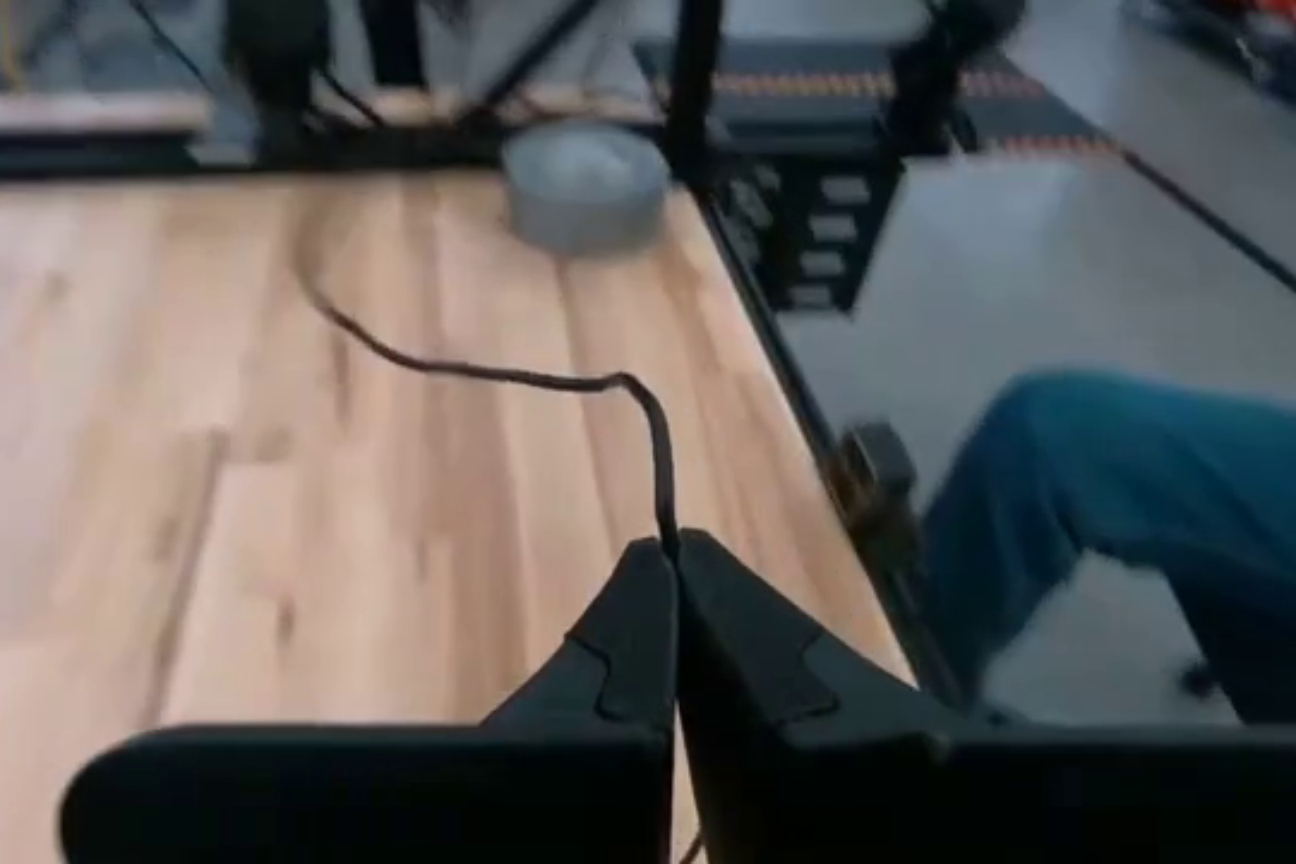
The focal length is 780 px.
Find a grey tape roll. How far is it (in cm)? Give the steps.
Location: (586, 171)
Opposite edges: (507, 187), (668, 187)
Span in the image = 668 - 507 = 161 px
Physical span ≈ 13.0 cm
Distance = focal length × physical span / span in the image = 780 × 13.0 / 161 = 63.0 cm
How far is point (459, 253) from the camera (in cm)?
63.3
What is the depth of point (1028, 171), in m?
2.390
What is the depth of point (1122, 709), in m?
1.165
